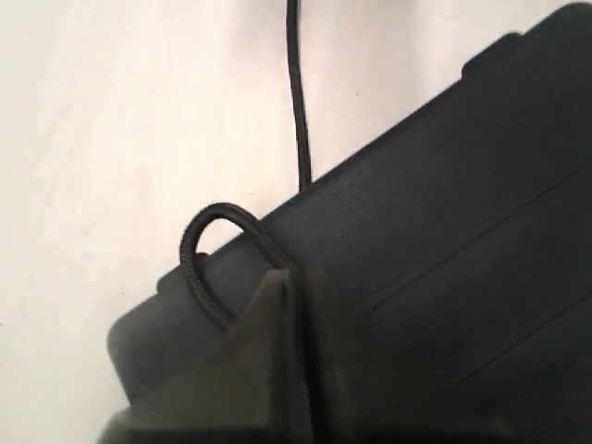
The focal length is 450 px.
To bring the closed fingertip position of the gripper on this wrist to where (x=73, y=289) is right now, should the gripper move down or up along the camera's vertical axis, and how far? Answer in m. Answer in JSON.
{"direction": "down", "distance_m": 0.026}

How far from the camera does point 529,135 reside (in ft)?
0.589

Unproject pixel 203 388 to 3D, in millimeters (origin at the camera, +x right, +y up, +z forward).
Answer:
(-13, -26, 64)

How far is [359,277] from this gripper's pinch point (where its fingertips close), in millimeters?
67

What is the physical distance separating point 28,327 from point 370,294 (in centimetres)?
24.1

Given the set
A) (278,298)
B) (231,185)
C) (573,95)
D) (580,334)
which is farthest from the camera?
(231,185)

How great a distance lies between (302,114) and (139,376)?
17.3cm

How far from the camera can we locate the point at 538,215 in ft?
0.561

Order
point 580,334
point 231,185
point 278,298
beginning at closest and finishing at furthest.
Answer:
1. point 278,298
2. point 580,334
3. point 231,185

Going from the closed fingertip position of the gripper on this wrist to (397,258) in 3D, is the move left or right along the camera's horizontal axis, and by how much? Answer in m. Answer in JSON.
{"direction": "right", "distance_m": 0.039}

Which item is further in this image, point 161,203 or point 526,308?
point 161,203

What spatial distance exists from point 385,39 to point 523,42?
0.336 feet

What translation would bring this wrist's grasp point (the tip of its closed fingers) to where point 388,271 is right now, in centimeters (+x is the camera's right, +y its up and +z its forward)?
(3.6, 0.4, 6.0)

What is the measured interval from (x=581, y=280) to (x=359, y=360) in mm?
129

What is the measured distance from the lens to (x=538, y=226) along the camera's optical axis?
170 millimetres

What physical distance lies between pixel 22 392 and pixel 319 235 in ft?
0.756

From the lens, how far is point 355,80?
282 millimetres

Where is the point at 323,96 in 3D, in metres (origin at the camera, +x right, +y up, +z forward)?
(0.018, 0.066, 0.285)

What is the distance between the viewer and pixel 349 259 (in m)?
0.185

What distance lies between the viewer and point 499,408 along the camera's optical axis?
15.9cm

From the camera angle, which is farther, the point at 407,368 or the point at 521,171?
the point at 521,171

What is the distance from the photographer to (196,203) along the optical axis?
0.951 ft

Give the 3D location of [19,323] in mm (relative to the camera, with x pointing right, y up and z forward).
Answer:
(-181, -80, 303)

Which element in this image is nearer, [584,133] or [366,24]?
[584,133]

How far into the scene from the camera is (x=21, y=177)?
33.7 cm

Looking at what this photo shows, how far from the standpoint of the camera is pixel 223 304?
0.194 meters

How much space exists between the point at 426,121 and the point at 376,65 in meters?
0.100
